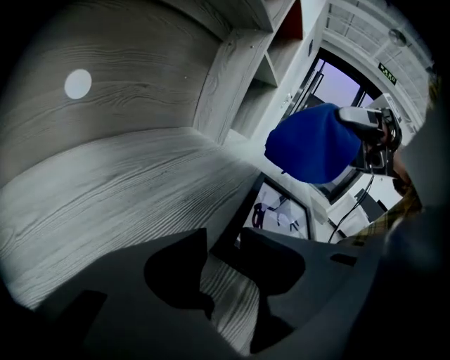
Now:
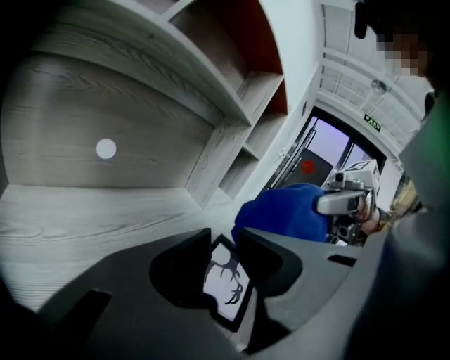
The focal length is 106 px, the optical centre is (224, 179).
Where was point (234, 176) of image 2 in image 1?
[247, 112]
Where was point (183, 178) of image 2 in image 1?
[188, 112]
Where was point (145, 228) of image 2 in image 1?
[147, 171]
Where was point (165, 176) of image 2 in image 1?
[164, 110]
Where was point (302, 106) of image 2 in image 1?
[309, 44]
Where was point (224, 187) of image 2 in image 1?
[237, 126]
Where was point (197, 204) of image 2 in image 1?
[212, 141]
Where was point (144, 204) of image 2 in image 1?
[141, 146]
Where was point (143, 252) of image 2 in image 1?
on the gripper
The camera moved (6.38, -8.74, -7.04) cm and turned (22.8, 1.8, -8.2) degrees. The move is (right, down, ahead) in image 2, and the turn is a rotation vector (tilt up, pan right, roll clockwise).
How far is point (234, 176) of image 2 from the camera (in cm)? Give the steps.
Match in image 1: (247, 112)
Lens distortion: too large to triangulate
Depth by eye ~ 60.2 cm
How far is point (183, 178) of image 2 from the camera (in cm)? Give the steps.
Match in image 1: (188, 112)
Lens distortion: too large to triangulate
Depth by eye ~ 40.6 cm
